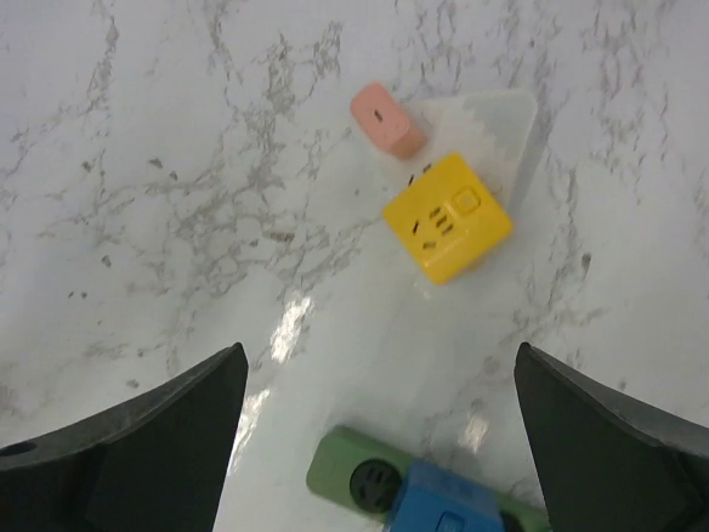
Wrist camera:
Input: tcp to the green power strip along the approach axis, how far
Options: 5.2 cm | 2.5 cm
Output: 5.2 cm
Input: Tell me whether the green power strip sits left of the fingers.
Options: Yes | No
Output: Yes
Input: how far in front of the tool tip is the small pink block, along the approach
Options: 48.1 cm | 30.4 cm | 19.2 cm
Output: 19.2 cm
